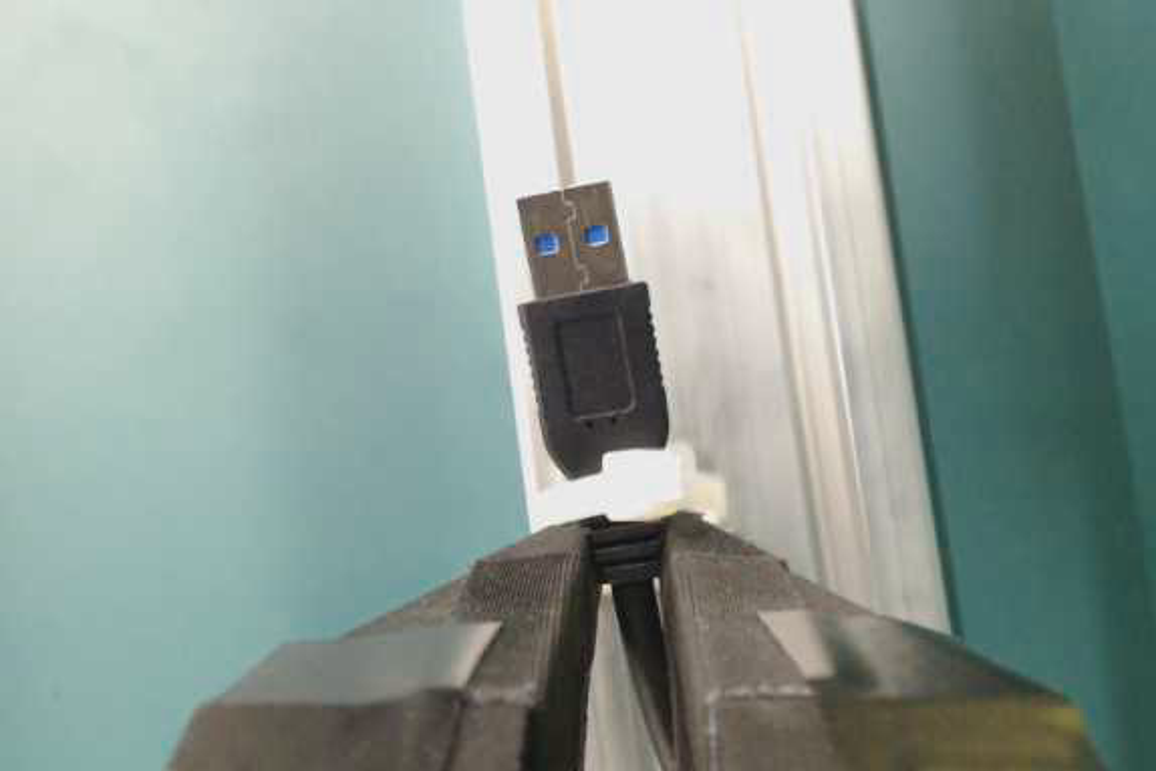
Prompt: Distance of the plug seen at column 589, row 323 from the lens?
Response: 6.1 in

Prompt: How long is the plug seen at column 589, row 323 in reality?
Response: 1.3 in

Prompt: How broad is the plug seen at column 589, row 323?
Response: 0.6 in

